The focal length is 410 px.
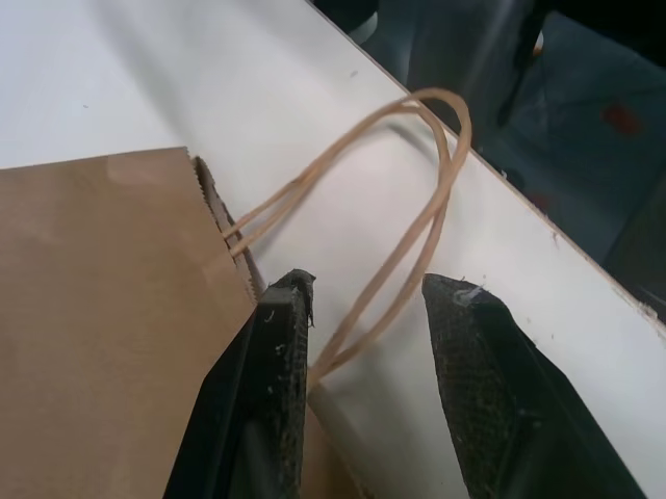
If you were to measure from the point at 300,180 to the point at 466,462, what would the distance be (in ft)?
0.41

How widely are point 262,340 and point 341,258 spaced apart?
87mm

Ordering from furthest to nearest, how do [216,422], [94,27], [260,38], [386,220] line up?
[94,27]
[260,38]
[386,220]
[216,422]

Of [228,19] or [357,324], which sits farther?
[228,19]

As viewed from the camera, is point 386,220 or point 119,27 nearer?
point 386,220

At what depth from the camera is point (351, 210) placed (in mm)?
162

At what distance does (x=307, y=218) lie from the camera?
0.17 meters

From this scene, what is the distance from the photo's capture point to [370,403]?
132 mm

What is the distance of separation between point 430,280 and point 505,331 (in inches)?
1.76

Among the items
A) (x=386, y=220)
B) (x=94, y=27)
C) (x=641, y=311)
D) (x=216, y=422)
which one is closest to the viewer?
(x=216, y=422)

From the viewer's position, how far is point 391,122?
0.544ft

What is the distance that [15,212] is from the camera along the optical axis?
14.1 cm

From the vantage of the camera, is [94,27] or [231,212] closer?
[231,212]

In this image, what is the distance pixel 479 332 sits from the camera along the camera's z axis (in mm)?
71

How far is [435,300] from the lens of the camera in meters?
0.10

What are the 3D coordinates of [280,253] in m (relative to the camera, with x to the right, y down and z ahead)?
(-0.021, 0.000, 0.166)

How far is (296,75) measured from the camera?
7.57 inches

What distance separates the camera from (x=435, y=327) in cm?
10.3

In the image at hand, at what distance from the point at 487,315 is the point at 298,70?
0.16 meters

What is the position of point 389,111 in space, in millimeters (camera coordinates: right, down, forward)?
(23, -58, 168)

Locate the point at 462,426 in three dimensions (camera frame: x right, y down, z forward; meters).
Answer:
(0.025, 0.033, 0.078)

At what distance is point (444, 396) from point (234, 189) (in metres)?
0.13

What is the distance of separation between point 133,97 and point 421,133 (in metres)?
0.17
